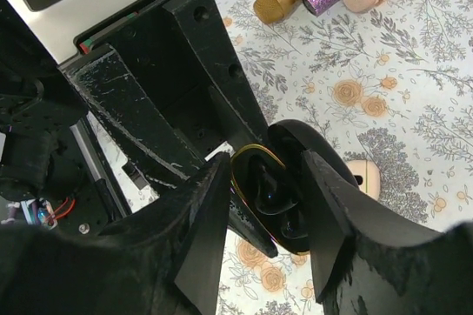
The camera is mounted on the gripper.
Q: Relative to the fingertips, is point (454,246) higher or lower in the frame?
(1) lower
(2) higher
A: 1
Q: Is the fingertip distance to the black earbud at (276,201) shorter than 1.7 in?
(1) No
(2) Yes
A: 2
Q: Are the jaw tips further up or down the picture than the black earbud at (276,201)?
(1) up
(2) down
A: 1
